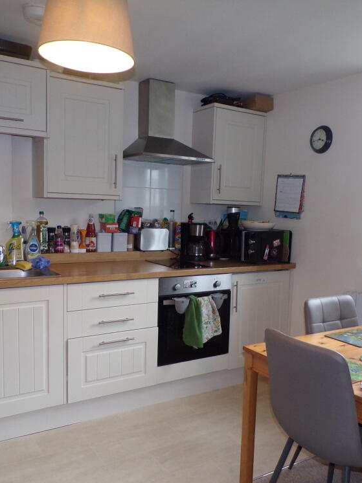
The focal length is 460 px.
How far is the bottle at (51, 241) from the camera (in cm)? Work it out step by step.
Endpoints: (51, 226), (50, 253)
True size: about 18.5 cm
Size in pixels = sqrt((51 - 50)^2 + (253 - 226)^2) = 27 px
Distance from the camera = focal length * true size / size in pixels = 460 * 18.5 / 27 = 315.2 cm
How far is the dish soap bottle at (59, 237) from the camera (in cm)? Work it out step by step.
Endpoints: (59, 225), (59, 253)
True size: about 19.5 cm
Size in pixels = 253 - 225 = 28 px
Distance from the camera = focal length * true size / size in pixels = 460 * 19.5 / 28 = 320.4 cm
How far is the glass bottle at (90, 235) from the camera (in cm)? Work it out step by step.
Endpoints: (90, 214), (89, 252)
True size: about 27.0 cm
Size in pixels = sqrt((90 - 89)^2 + (252 - 214)^2) = 38 px
Distance from the camera = focal length * true size / size in pixels = 460 * 27.0 / 38 = 326.8 cm
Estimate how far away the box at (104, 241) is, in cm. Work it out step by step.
Endpoints: (103, 232), (103, 252)
True size: about 15.0 cm
Size in pixels = 252 - 232 = 20 px
Distance from the camera = focal length * true size / size in pixels = 460 * 15.0 / 20 = 345.0 cm
